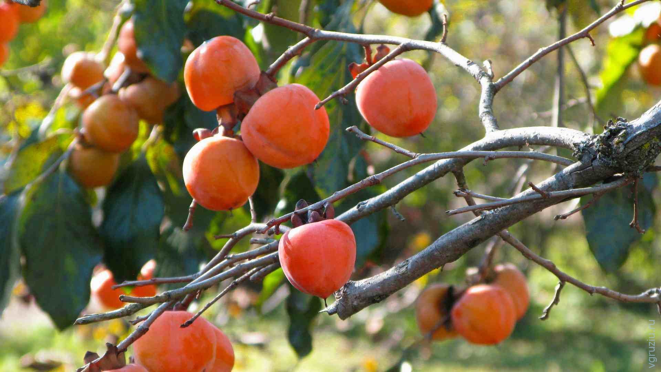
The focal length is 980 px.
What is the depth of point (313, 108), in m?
0.770
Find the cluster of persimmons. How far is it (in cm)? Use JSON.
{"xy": [112, 106], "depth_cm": 101.8}
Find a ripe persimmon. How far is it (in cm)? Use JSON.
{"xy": [286, 127], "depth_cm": 76.1}
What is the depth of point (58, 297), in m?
0.997
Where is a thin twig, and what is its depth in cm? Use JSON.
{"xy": [539, 196], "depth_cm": 69.2}
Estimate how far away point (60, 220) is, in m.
1.026
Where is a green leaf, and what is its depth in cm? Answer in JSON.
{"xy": [58, 246], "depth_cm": 101.7}
